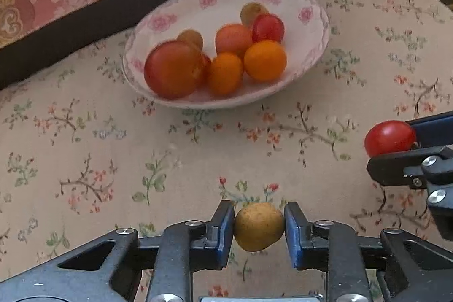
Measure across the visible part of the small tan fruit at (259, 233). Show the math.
Physical size ≈ 2.3 cm
Opposite edges: (258, 202), (260, 251)
Apparent size = √((260 - 258)² + (251 - 202)²) = 49 px
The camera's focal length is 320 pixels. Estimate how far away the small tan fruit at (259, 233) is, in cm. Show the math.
Distance = focal length · physical size / apparent size = 320 · 2.3 / 49 = 15.0 cm
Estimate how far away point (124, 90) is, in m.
0.274
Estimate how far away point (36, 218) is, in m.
0.196
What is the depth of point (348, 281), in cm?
7.0
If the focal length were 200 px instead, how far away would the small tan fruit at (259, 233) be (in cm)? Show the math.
Distance = focal length · physical size / apparent size = 200 · 2.3 / 49 = 9.4 cm
